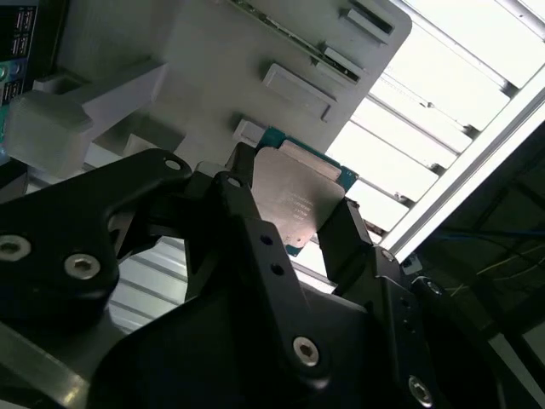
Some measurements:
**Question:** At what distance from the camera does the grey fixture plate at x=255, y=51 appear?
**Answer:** 9.7 in.

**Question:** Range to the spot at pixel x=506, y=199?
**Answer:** 46.9 in.

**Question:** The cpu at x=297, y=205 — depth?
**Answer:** 5.8 in.

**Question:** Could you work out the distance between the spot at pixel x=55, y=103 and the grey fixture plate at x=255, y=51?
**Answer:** 5.9 in.

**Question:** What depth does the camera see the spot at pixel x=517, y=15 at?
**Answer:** 9.3 in.

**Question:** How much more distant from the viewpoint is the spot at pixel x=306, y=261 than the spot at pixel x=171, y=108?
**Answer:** 3.3 in.

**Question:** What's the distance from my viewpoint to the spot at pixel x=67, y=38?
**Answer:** 9.6 in.

